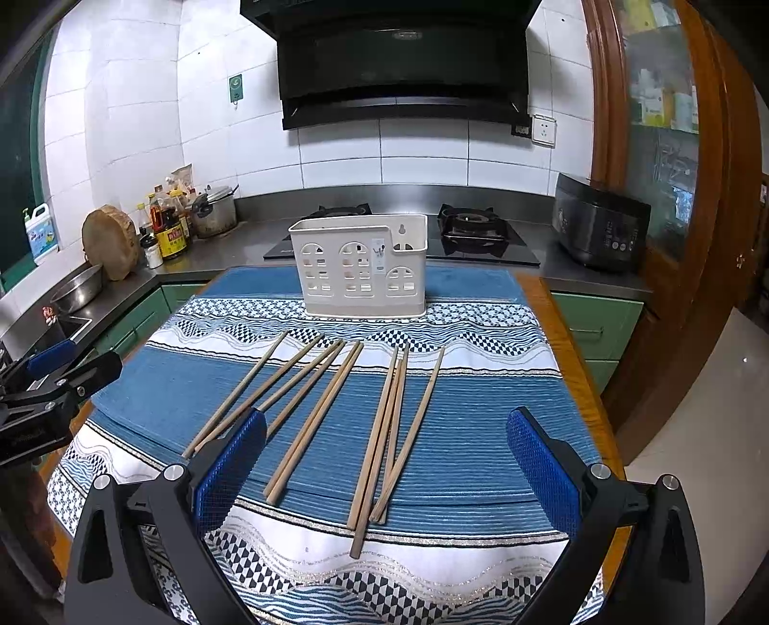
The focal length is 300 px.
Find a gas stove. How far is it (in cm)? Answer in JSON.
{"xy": [457, 233], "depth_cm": 82.1}
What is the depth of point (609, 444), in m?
0.241
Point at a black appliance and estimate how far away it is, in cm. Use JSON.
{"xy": [601, 226], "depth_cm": 57.4}
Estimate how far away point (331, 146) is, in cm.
98.5
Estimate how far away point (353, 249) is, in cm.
39.0
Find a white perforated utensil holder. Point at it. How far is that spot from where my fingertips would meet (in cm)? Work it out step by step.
Where the fingertips would meet: pixel (385, 408), depth: about 12.9 cm
White perforated utensil holder: pixel (361, 265), depth: about 40.4 cm
Forward = object depth - fingertip depth = 40.4 - 12.9 = 27.5 cm
Right of the fingertips: about -3.1 cm
Down from the fingertips: about -12.2 cm
Distance = sqrt(forward^2 + right^2 + down^2) = sqrt(27.5^2 + (-3.1)^2 + (-12.2)^2) = 30.2 cm
